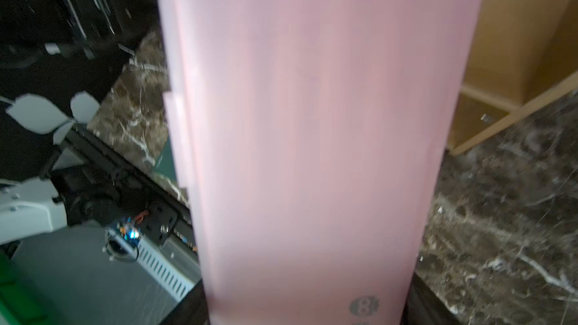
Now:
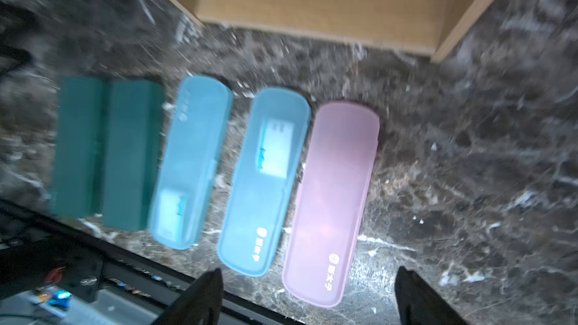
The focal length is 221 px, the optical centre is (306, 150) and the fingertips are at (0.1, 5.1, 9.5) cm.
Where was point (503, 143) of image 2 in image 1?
[487, 222]
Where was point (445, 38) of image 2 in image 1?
[461, 144]
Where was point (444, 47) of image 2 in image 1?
[459, 148]
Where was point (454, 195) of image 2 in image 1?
[447, 247]
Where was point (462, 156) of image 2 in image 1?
[458, 222]
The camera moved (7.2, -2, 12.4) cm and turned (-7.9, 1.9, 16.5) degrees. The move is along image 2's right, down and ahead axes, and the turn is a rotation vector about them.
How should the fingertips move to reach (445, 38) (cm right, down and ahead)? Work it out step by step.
Match in image 1: (461, 144)
Lens distortion: small, but non-square pixels can throw off triangulation
Depth ~ 20.6 cm
Right of the camera ~ 13.0 cm
Down from the camera ~ -9.8 cm
From the fingertips = (right, down, depth) - fingertips = (13.0, -9.8, 20.6) - (0.1, 5.1, 9.5) = (12.9, -14.9, 11.1) cm
Between the fingers? no
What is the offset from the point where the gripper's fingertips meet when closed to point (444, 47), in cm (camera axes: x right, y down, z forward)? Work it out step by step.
Match in image 1: (459, 148)
Lens distortion: small, but non-square pixels can throw off triangulation
Depth ~ 21.7 cm
Right of the camera ~ 13.6 cm
Down from the camera ~ -9.5 cm
From the fingertips = (right, down, depth) - fingertips = (13.6, -9.5, 21.7) - (0.1, 5.1, 9.5) = (13.5, -14.6, 12.2) cm
Between the fingers? no
